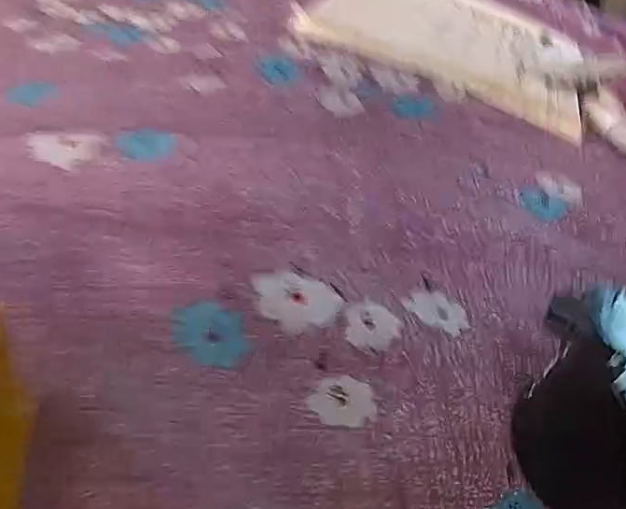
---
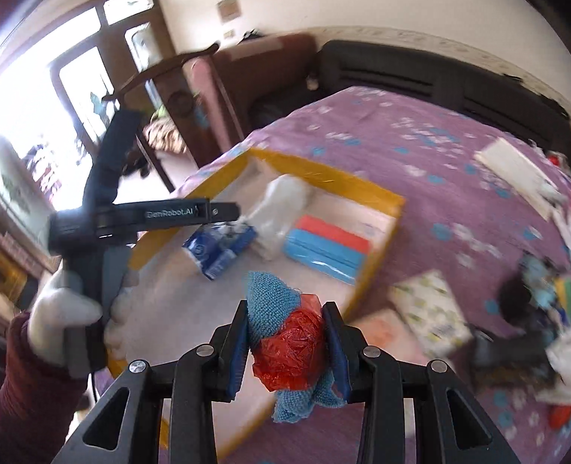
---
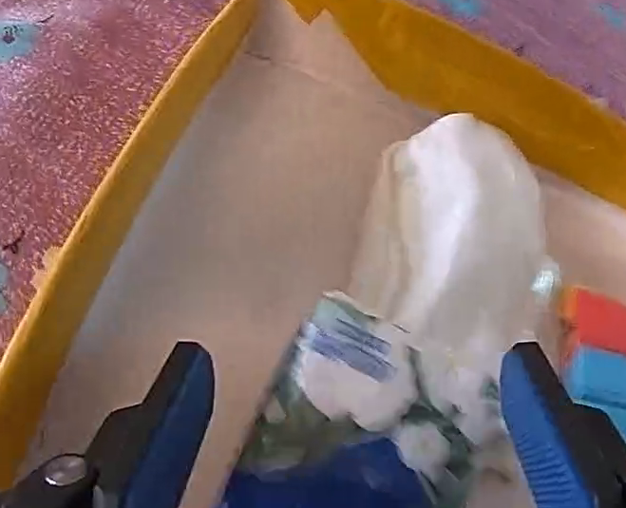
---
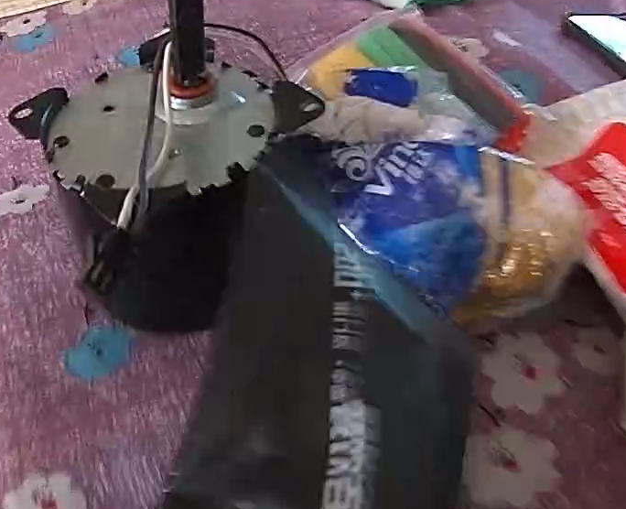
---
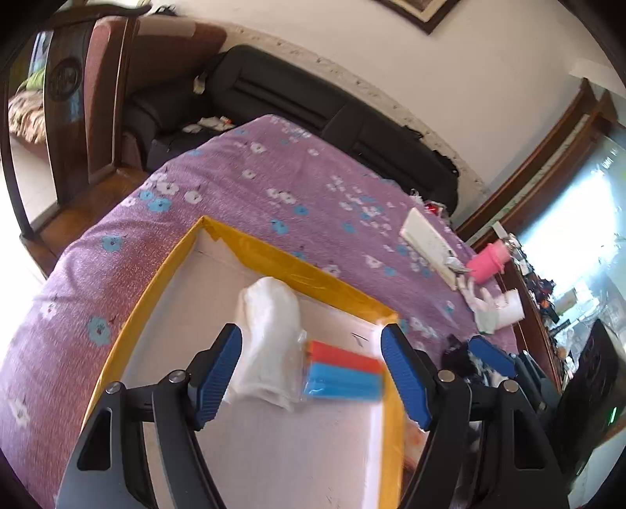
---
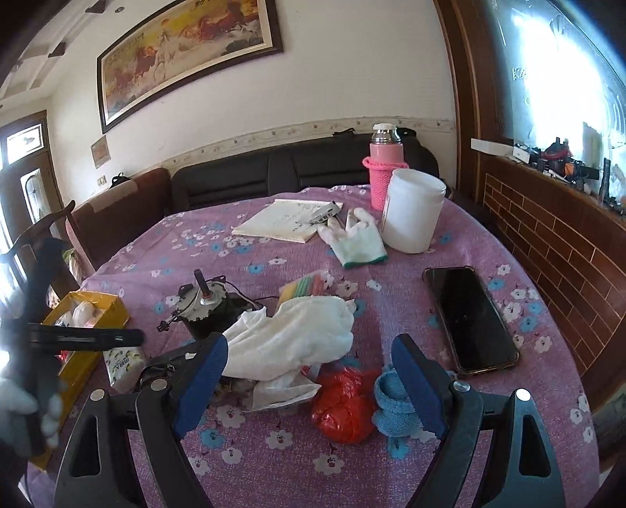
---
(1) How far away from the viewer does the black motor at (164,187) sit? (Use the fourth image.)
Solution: 115 mm
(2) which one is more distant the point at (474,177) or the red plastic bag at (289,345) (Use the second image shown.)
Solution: the point at (474,177)
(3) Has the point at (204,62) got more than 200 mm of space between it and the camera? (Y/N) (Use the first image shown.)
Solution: Y
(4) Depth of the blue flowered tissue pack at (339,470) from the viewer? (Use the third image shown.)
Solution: 120 mm
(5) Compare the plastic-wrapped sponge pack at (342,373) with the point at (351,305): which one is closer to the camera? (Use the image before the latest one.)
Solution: the plastic-wrapped sponge pack at (342,373)
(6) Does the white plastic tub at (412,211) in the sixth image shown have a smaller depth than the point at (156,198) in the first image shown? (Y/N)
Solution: N
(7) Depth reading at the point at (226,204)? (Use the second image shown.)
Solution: 213 mm
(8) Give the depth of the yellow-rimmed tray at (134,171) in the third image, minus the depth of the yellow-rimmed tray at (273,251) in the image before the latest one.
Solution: -86 mm
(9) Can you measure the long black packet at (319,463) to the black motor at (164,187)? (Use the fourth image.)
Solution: 67 mm
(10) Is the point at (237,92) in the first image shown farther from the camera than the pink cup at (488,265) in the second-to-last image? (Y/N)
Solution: N
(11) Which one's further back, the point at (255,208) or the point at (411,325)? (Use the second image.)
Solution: the point at (255,208)
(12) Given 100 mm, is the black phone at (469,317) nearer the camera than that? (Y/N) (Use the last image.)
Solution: N
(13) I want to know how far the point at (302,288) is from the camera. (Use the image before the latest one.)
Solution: 244 mm
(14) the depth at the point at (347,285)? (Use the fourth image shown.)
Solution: 95 mm
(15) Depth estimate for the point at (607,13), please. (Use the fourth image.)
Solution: 318 mm
